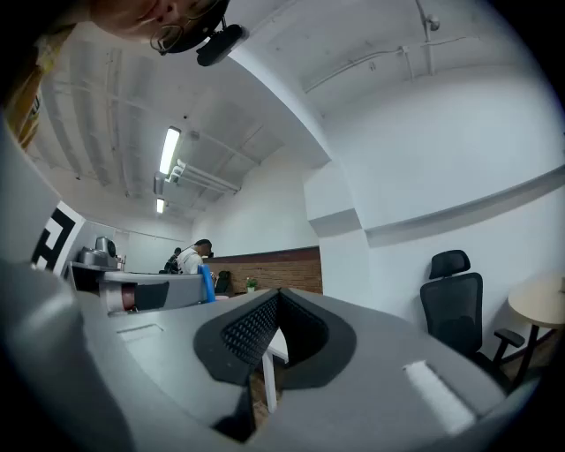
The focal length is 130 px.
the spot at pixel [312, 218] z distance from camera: 113cm
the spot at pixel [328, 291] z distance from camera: 103cm
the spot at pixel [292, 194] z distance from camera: 164cm
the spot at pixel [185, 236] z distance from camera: 466cm
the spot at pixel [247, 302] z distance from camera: 8cm
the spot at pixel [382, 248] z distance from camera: 97cm
